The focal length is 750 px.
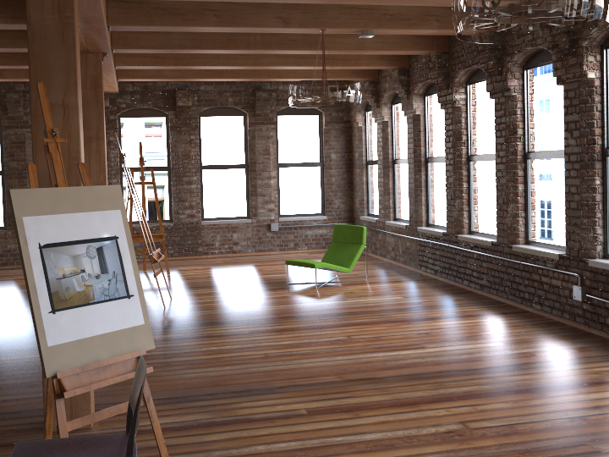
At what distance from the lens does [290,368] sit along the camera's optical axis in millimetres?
6164

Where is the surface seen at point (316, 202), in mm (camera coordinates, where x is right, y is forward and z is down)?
(242, 14762, -511)

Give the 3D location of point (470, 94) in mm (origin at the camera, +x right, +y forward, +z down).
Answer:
(2189, 9799, -1766)

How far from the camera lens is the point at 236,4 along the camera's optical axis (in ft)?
25.5

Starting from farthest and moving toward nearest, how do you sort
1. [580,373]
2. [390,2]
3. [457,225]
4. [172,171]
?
[172,171]
[457,225]
[390,2]
[580,373]

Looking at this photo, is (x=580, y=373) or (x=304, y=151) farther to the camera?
(x=304, y=151)

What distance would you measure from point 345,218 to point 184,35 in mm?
6473

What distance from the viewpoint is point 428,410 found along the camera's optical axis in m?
5.03

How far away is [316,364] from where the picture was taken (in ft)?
20.6

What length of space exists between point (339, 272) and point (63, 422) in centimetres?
808

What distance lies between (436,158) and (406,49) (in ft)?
6.23

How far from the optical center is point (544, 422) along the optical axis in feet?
15.5

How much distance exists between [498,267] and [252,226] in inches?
252

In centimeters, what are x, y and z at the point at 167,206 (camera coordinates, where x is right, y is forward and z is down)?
(-259, 1413, -43)

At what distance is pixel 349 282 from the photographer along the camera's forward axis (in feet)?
34.9

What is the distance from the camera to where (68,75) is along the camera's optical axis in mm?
4670

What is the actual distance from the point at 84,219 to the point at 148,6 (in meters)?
4.17

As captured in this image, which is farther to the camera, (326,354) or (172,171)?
(172,171)

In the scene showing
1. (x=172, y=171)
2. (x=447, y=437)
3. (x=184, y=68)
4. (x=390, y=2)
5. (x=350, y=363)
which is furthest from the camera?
(x=172, y=171)

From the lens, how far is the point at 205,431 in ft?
15.6

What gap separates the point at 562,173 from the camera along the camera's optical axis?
7769mm

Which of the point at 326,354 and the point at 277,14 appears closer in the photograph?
the point at 326,354

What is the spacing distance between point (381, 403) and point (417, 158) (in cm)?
669
